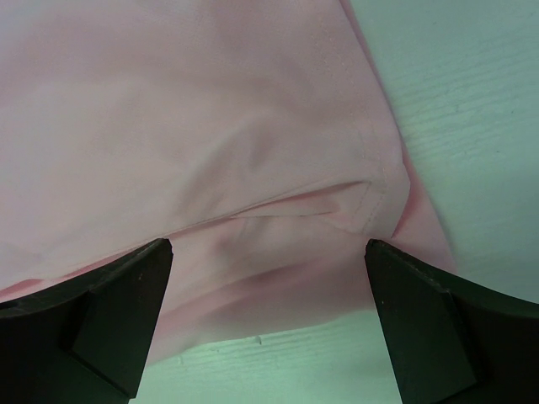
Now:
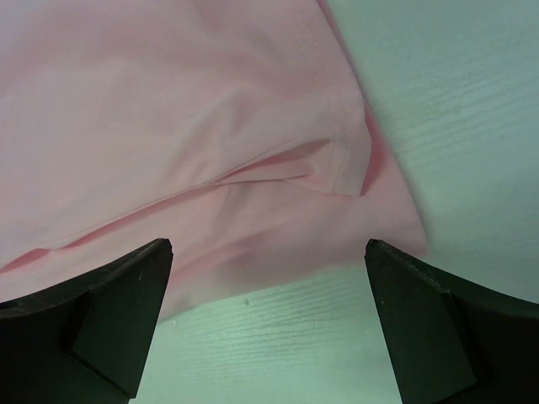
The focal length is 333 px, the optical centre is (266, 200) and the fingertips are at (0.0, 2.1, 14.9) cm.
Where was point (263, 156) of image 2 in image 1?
[288, 194]
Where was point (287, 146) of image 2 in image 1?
[316, 185]
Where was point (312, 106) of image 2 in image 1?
[344, 141]
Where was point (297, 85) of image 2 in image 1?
[326, 116]
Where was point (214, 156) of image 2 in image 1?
[231, 189]
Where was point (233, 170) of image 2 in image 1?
[253, 205]
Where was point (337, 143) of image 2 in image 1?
[372, 185]
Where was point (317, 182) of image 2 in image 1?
[343, 220]
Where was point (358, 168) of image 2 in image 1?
[393, 212]
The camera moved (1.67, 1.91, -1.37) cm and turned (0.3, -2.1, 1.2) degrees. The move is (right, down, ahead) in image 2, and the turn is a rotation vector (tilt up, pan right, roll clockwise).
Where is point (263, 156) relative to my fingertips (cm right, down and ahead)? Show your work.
Same point in image 1: (288, 194)
Lens distortion: small
With the camera's turn undone = (288, 194) rotated by (-0.3, 2.1, -1.2) degrees = (300, 195)
Parallax in y = 195 − 156 = 39 px
Pixels from centre = 195 − 200 = -5 px
Depth = (focal length × move down − pixels from centre × move ahead) / parallax = (333 × 1.91 − (-5) × (-1.37)) / 39 = (636.03 − 6.85) / 39 = 629.18 / 39 = 16.1 cm
Right of the camera = (x − centre x) × depth / focal length = (263 − 266) × 16.1 / 333 = -0.1 cm
Down from the camera = (y − centre y) × depth / focal length = (156 − 200) × 16.1 / 333 = -2.1 cm
Offset = (right, down, depth) − fingertips = (-0.1, -2.1, 16.1) − (0.0, 2.1, 14.9) = (-0.1, -4.2, 1.2) cm
Is that point where the fingertips would close? no
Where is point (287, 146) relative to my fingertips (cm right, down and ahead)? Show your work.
Same point in image 1: (316, 185)
Lens distortion: small
With the camera's turn undone = (316, 185) rotated by (-0.3, 2.1, -1.2) degrees = (328, 185)
Parallax in x = 328 − 287 = 41 px
Pixels from centre = 328 − 266 = 62 px
Depth = (focal length × move right − pixels from centre × move ahead) / parallax = (333 × 1.67 − 62 × (-1.37)) / 41 = (556.11 − (-84.94)) / 41 = 641.05 / 41 = 15.6 cm
Right of the camera = (x − centre x) × depth / focal length = (287 − 266) × 15.6 / 333 = 1.0 cm
Down from the camera = (y − centre y) × depth / focal length = (146 − 200) × 15.6 / 333 = -2.5 cm
Offset = (right, down, depth) − fingertips = (1.0, -2.5, 15.6) − (0.0, 2.1, 14.9) = (1.0, -4.6, 0.7) cm
Is that point where the fingertips would close? no
